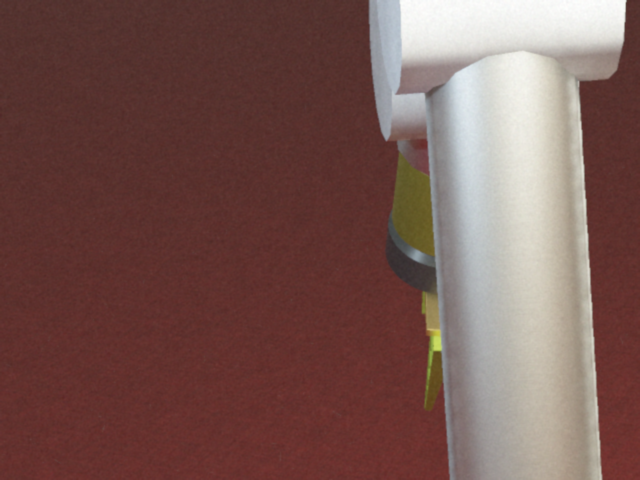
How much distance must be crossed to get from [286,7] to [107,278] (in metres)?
1.59

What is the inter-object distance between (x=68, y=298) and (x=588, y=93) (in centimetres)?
112.5

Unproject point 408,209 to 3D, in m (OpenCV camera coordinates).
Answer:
(0.052, -0.018, 1.264)

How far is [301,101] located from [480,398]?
7.972ft

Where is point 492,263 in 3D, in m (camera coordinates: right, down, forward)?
(0.080, 0.011, 0.998)

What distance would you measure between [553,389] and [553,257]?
0.204 feet

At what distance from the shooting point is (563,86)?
1.00m

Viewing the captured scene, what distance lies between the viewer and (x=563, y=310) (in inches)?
39.52

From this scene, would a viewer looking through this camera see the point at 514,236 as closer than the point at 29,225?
Yes

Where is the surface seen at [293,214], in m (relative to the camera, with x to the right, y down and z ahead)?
(-0.035, -0.034, 2.840)

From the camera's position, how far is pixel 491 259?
99.8cm

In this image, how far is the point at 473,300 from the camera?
3.295 feet

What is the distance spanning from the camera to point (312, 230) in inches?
109.01

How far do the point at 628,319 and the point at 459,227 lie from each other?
142.1cm

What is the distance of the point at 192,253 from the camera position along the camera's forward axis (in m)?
2.70

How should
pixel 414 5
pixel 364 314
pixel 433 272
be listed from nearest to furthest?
1. pixel 414 5
2. pixel 433 272
3. pixel 364 314

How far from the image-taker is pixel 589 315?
1024 millimetres

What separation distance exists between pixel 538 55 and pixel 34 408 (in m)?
1.33

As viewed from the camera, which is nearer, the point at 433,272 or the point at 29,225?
the point at 433,272

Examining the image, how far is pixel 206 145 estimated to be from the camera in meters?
3.19

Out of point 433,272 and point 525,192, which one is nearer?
point 525,192

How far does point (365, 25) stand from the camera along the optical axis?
3.94 m

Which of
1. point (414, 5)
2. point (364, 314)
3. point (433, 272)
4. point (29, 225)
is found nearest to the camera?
point (414, 5)
